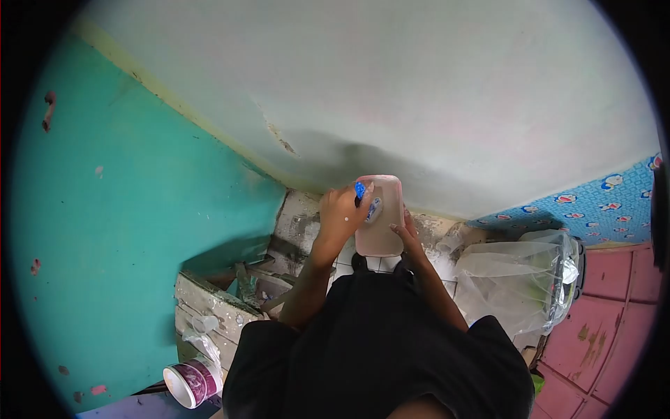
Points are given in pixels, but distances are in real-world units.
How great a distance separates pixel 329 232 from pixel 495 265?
2.960ft

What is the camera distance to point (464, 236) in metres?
1.375

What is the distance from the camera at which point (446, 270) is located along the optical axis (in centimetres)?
138.5

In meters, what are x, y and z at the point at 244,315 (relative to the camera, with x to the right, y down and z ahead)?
(-0.318, 0.326, 0.608)

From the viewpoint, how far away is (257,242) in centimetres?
141.3

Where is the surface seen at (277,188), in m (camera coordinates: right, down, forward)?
(-0.442, -0.205, 1.472)

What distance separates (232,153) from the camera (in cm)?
90.7

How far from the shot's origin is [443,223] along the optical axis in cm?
144.6

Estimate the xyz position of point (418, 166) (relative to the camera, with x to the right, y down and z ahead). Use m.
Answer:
(0.276, -0.178, 0.709)

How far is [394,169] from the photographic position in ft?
2.600

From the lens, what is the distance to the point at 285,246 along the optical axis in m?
1.646

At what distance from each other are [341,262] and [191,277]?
1.035 m

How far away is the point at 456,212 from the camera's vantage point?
1.112 m

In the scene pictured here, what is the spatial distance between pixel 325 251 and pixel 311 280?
62mm

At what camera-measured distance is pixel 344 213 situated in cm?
37.1

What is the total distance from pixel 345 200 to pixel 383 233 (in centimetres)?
18.1
